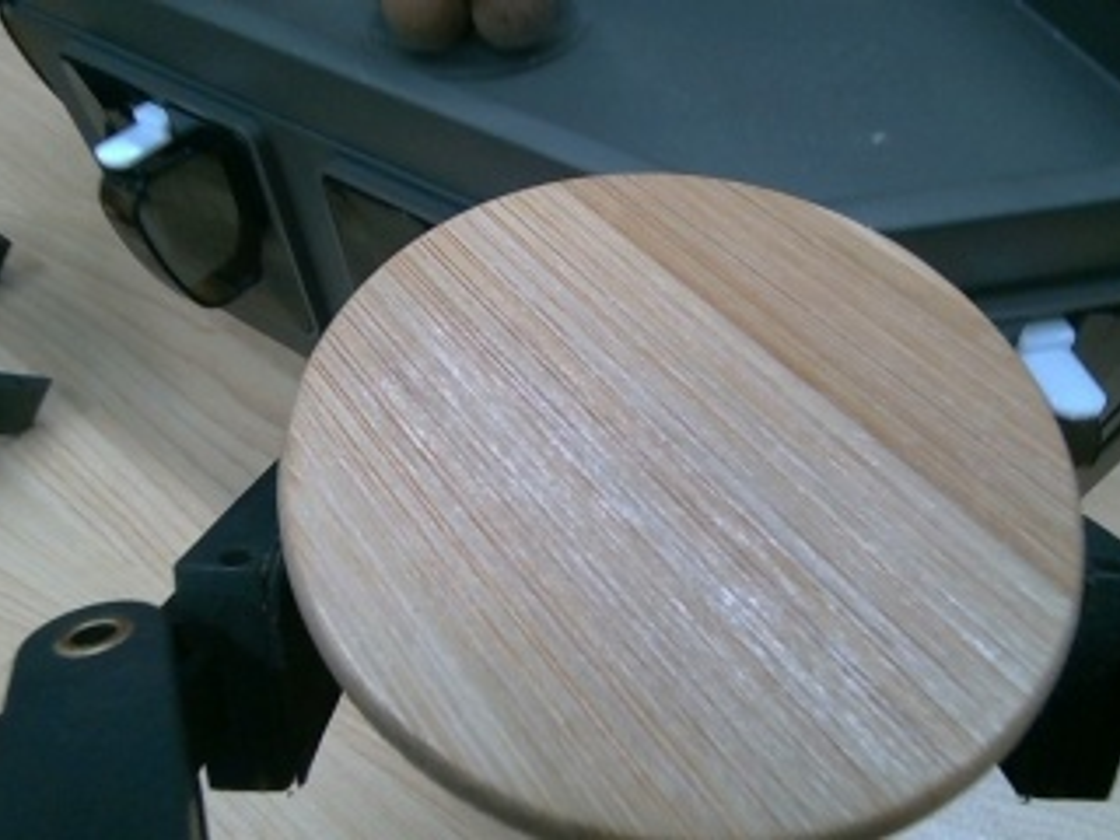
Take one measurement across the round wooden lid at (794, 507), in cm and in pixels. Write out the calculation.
Physical size ≈ 7.2 cm
Edge pixels: (281, 507), (1079, 507)
Size in pixels = 1079 − 281 = 798 px
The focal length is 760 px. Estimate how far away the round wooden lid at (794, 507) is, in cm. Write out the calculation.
Depth = focal length × physical size / size in pixels = 760 × 7.2 / 798 = 6.9 cm
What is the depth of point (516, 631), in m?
0.062
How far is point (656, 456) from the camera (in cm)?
7.1
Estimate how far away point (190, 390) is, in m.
0.283
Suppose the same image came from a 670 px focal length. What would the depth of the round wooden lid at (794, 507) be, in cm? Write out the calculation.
Depth = focal length × physical size / size in pixels = 670 × 7.2 / 798 = 6.0 cm
